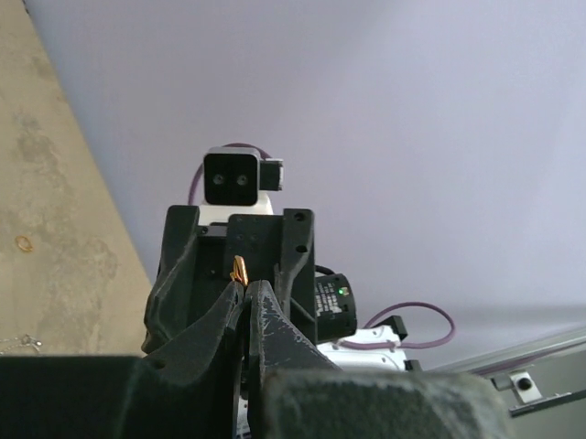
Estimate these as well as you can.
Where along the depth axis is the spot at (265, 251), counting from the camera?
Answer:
Its depth is about 26.1 cm.
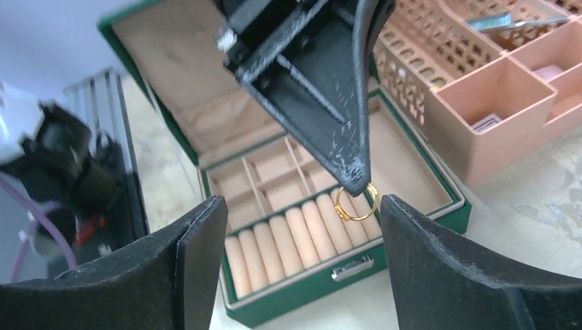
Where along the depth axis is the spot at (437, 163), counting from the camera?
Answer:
Its depth is about 33.3 cm.
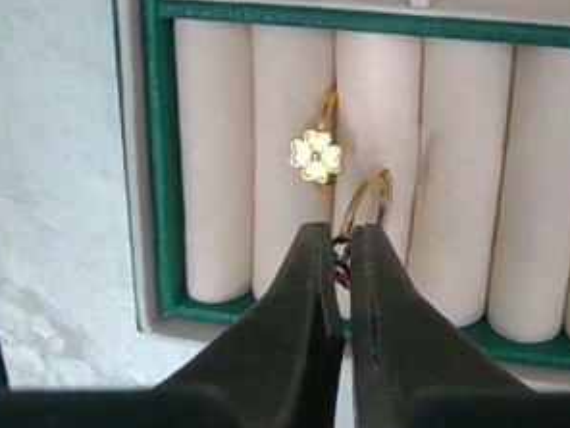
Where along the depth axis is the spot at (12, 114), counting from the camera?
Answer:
Its depth is about 24.2 cm.
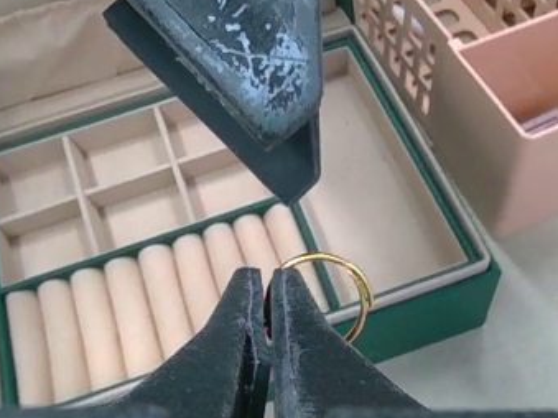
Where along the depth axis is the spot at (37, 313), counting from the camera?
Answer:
Its depth is about 32.9 cm.
